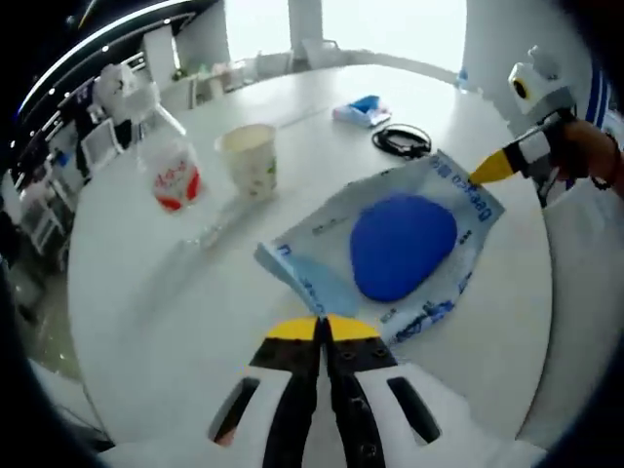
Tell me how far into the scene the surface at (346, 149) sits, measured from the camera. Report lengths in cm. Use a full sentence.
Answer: Along the camera's viewing axis, the surface at (346, 149) is 31.8 cm out.
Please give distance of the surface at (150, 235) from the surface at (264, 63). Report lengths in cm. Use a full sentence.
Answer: The straight-line distance between the surface at (150, 235) and the surface at (264, 63) is 259.6 cm.
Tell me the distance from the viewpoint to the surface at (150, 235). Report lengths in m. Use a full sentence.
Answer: The depth of the surface at (150, 235) is 0.213 m.
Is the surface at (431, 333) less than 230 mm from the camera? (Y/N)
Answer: Y.
